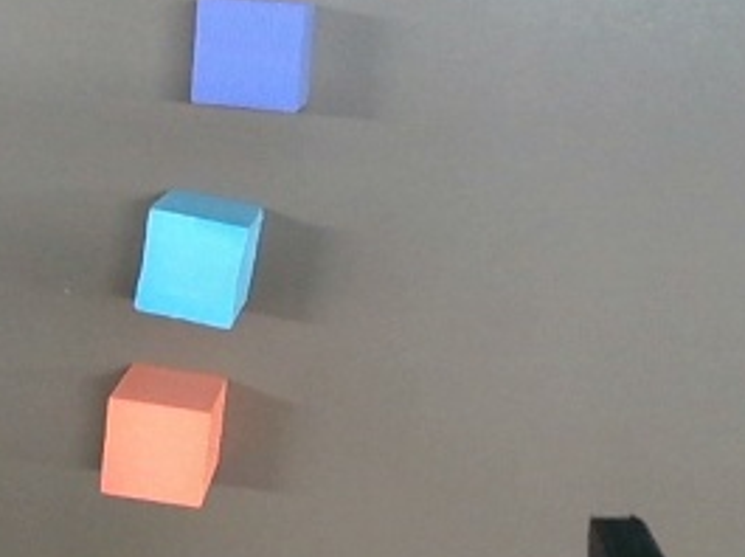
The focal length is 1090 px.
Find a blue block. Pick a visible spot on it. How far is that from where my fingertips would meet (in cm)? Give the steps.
Where the fingertips would meet: pixel (270, 538), depth ~ 16.4 cm
Blue block: pixel (201, 251), depth ~ 62.7 cm
Forward = object depth - fingertip depth = 62.7 - 16.4 = 46.3 cm
Right of the fingertips ~ -7.0 cm
Down from the fingertips ~ 0.3 cm
Straight-line distance = sqrt(forward**2 + right**2 + down**2) = sqrt(46.3**2 + (-7.0)**2 + 0.3**2) = 46.8 cm
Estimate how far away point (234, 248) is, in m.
0.625
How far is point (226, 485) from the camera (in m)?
0.708
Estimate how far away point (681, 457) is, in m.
0.677
